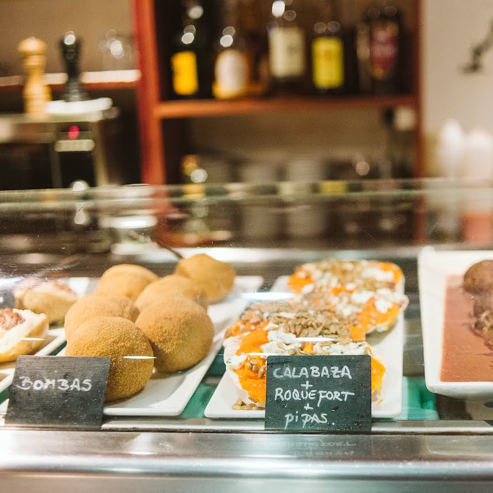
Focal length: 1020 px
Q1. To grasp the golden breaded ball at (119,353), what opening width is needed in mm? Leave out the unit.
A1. 62

